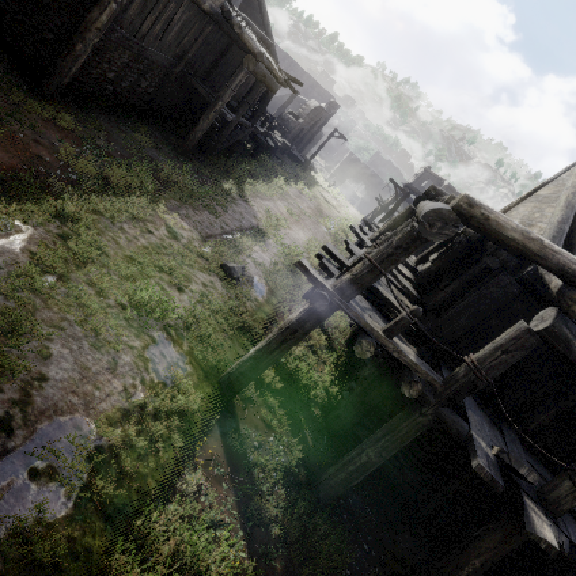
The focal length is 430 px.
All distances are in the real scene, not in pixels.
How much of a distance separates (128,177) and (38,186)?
3.27m

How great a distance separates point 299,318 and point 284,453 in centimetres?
258

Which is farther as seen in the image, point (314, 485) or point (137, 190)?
point (137, 190)

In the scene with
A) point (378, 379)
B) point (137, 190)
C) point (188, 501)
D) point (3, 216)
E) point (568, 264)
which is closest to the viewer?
point (188, 501)

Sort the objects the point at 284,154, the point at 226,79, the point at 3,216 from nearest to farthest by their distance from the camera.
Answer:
the point at 3,216, the point at 226,79, the point at 284,154

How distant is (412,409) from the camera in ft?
23.5

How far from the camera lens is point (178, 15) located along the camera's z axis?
543 inches

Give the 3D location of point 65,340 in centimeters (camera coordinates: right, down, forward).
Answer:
(-296, 65, 635)

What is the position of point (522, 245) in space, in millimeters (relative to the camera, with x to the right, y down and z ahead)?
(3710, -682, 6497)

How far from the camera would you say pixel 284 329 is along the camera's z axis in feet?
25.1

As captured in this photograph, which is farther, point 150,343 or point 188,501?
point 150,343

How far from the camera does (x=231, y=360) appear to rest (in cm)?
892

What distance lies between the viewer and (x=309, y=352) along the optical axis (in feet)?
39.5

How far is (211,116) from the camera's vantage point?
16.3m

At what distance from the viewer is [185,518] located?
6067mm

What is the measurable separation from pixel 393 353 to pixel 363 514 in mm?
3139

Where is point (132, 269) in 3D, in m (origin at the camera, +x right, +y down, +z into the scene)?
(-2.91, -0.41, 8.65)

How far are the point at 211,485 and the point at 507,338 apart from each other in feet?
16.0

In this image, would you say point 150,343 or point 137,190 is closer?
point 150,343

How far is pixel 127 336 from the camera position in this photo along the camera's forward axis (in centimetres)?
720

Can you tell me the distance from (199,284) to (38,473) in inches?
222

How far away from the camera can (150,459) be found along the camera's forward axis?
600 centimetres

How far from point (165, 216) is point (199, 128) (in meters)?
6.84
